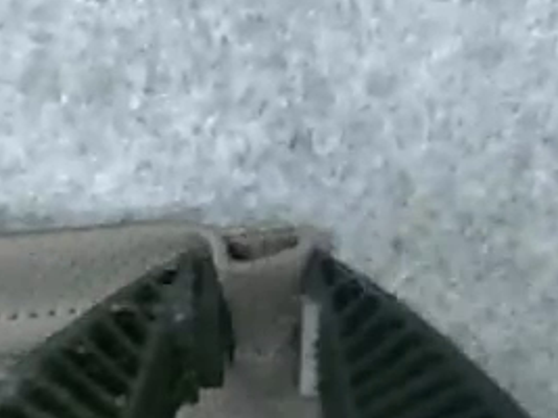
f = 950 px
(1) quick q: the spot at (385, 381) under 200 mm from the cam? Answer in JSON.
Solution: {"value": true}
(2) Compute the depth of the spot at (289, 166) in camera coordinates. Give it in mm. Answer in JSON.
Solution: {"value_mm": 124}
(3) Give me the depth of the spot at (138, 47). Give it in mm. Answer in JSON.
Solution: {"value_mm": 121}
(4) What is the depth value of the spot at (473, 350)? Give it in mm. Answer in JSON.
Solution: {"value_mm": 131}
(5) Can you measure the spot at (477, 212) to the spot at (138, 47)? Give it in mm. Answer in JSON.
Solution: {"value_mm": 49}
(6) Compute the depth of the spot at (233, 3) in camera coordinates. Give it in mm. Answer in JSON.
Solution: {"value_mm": 119}
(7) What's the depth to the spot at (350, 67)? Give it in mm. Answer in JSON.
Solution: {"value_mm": 121}
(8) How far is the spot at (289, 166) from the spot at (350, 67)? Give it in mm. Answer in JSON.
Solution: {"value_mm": 15}
